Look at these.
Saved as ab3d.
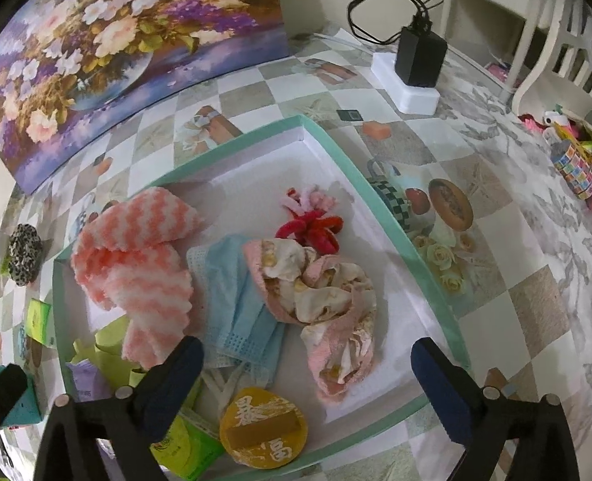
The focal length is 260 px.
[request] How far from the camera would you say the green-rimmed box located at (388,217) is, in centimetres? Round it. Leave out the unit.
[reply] 16
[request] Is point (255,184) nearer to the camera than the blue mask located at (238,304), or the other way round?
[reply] blue mask located at (238,304)
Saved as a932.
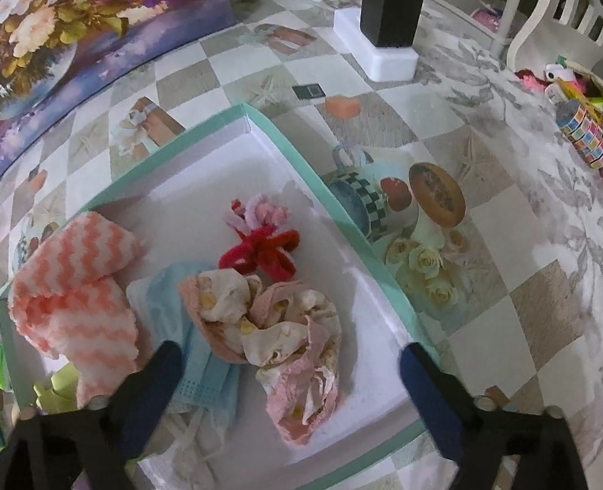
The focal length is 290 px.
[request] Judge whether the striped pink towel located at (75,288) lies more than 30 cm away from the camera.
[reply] Nope
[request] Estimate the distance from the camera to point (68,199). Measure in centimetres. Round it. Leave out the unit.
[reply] 21
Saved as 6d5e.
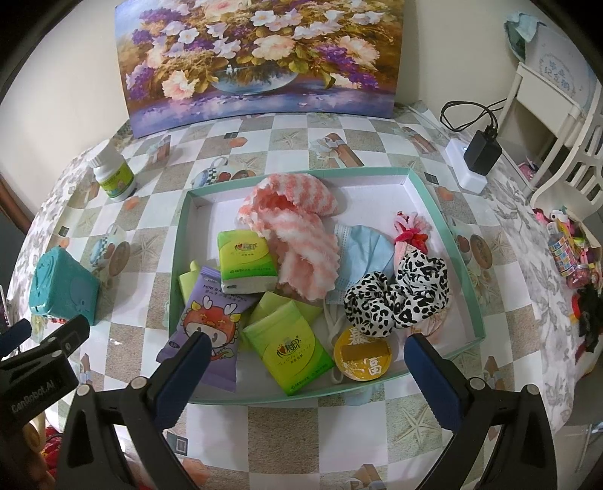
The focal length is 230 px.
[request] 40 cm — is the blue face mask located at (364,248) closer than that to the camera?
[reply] Yep
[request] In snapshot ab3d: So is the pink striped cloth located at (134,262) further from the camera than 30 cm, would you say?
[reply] Nope
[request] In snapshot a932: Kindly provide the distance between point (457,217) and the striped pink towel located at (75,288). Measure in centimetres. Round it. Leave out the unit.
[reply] 26
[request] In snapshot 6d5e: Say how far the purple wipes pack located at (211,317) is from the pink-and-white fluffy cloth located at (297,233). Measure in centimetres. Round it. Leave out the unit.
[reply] 10
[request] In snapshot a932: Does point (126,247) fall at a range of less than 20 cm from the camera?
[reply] Yep
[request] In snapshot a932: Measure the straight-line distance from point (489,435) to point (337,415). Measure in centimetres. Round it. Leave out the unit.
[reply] 11
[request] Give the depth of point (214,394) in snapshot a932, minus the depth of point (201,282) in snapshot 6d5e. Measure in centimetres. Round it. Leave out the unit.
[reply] -6
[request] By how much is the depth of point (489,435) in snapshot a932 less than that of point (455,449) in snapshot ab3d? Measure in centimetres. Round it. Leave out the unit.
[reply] 6
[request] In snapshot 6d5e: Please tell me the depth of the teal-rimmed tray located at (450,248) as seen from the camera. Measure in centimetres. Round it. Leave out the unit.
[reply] 22
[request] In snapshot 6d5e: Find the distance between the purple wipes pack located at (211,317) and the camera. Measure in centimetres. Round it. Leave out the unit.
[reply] 17
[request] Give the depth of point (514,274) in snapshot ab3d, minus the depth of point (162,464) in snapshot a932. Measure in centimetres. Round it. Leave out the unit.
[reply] 3
